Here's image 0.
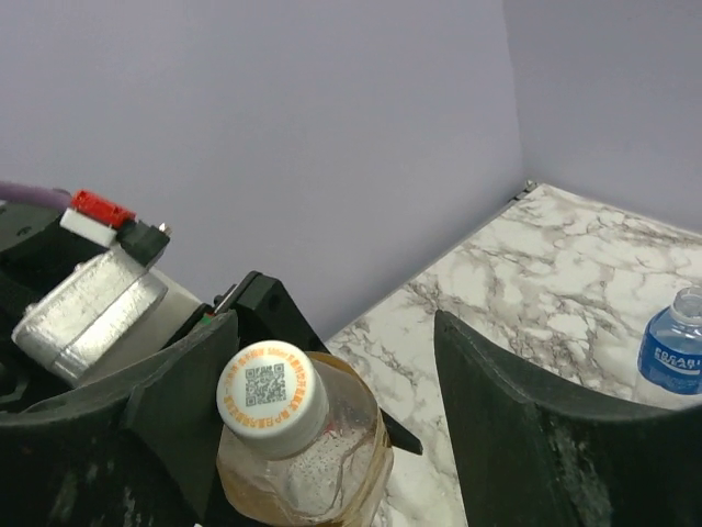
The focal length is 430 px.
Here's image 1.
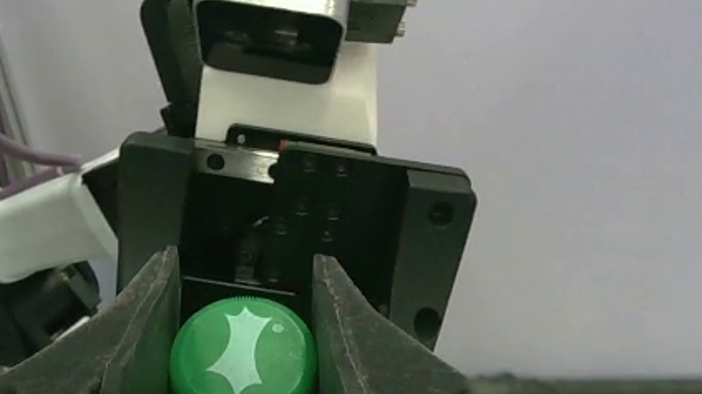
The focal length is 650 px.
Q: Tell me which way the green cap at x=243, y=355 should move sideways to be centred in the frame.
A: right
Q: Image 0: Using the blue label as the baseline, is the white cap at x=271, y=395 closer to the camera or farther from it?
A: closer
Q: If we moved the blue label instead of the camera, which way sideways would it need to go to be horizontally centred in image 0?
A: left
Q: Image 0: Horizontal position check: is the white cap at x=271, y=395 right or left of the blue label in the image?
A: left
